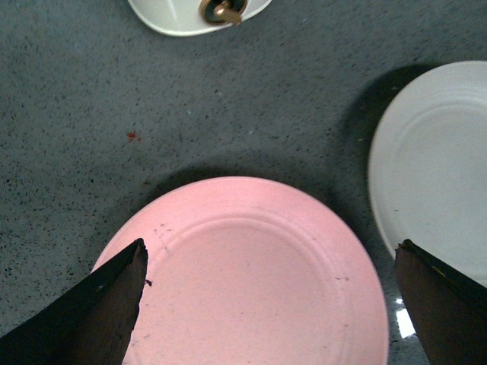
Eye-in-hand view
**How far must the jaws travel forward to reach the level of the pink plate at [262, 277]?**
10.2 centimetres

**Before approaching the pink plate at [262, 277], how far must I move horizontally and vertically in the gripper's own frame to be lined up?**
0.8 centimetres right and 12.1 centimetres down

